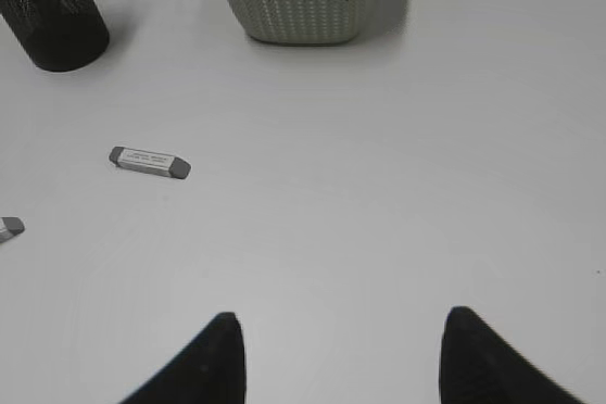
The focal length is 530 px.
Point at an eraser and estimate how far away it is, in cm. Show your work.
Pixel: (150, 162)
Endpoints: (109, 156), (190, 169)
Size in pixels = √((190 - 109)² + (169 - 156)²) = 82 px
Actual size ≈ 6.7 cm
Distance from the camera = focal length · actual size / size in pixels = 530 · 6.7 / 82 = 43.3 cm
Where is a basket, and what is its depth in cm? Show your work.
Pixel: (305, 20)
Endpoints: (239, 23), (364, 23)
Size in pixels = 364 - 239 = 125 px
Actual size ≈ 11.8 cm
Distance from the camera = focal length · actual size / size in pixels = 530 · 11.8 / 125 = 50.0 cm
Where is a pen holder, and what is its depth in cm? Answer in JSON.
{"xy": [54, 26], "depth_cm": 48.0}
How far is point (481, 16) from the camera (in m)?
0.529
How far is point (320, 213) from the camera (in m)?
0.419
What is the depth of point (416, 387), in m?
0.347
